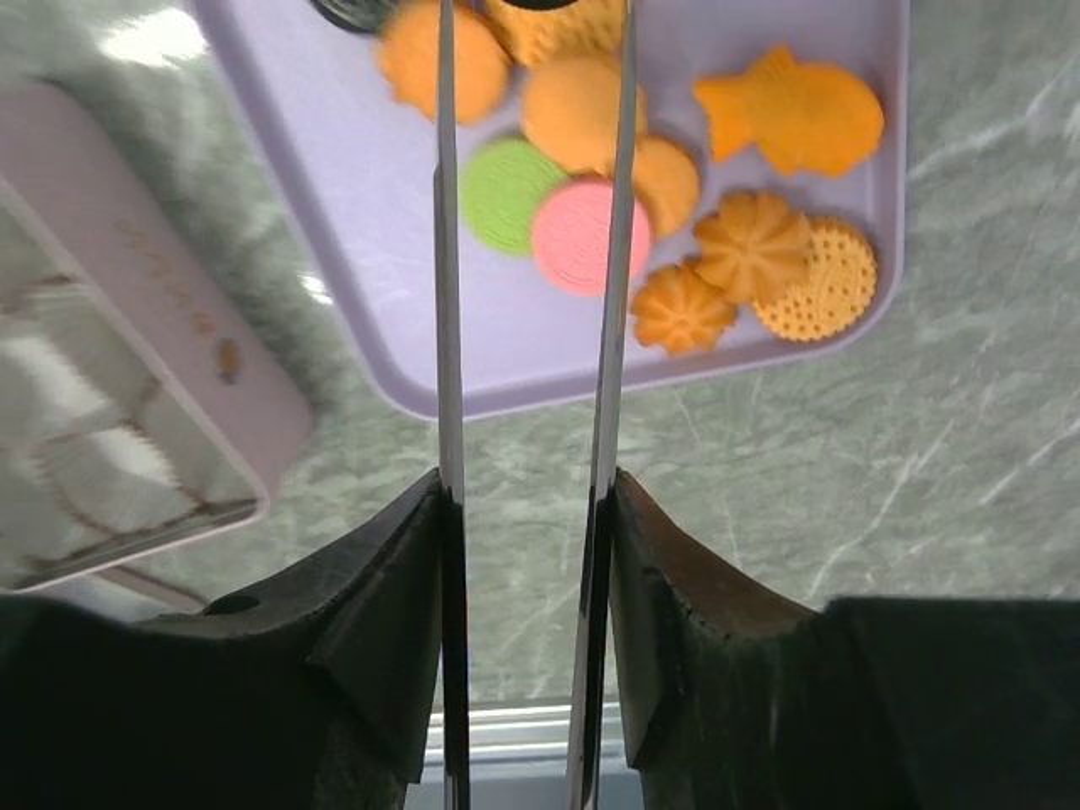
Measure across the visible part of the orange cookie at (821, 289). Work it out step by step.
True size ≈ 4.6 cm
Opposite edges: (789, 337), (860, 233)
Size in the image = sqrt((860 - 789)^2 + (337 - 233)^2) = 126 px
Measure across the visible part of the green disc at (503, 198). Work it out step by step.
True size ≈ 4.0 cm
Opposite edges: (482, 242), (530, 145)
Size in the image = sqrt((530 - 482)^2 + (242 - 145)^2) = 108 px
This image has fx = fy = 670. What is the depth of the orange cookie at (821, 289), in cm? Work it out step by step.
Depth = focal length * true size / size in the image = 670 * 4.6 / 126 = 24.5 cm
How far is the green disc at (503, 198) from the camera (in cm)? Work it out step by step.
Depth = focal length * true size / size in the image = 670 * 4.0 / 108 = 24.8 cm
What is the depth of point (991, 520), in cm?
33.3
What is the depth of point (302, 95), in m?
0.235
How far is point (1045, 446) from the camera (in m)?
0.305
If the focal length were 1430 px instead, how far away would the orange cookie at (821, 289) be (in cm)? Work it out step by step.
Depth = focal length * true size / size in the image = 1430 * 4.6 / 126 = 52.2 cm
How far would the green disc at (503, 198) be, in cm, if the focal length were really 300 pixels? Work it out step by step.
Depth = focal length * true size / size in the image = 300 * 4.0 / 108 = 11.1 cm
